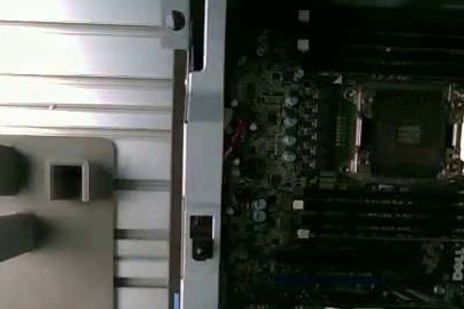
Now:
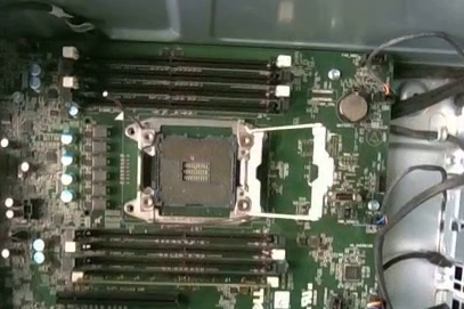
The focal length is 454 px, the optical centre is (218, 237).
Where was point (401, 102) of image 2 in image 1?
out of view
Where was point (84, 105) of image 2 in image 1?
[306, 69]
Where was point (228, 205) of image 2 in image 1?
[438, 167]
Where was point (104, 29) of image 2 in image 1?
out of view
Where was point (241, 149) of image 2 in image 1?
[452, 113]
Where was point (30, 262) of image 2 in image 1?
[246, 222]
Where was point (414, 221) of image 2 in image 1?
out of view
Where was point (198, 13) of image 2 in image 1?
out of view
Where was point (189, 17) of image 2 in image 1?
out of view
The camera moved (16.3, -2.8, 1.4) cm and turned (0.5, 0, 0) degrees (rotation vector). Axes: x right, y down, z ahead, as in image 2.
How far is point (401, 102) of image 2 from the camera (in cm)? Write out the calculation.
Same point in image 1: out of view, so can't triangulate
Depth ≈ 34.5 cm
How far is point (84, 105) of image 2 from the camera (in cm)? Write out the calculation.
Same point in image 1: (306, 69)
Lens distortion: small
Without the rotation = (306, 69) rotated by (-0.5, 0, 0) degrees = (306, 73)
Parallax in x = 306 - 84 = 222 px
Pixels from centre = 306 - 218 = 88 px
Depth = (focal length × move right - pixels from centre × move ahead) / parallax = (454 × 16.3 - 88 × 1.4) / 222 = (7400.2 - 123.2) / 222 = 7277 / 222 = 32.8 cm
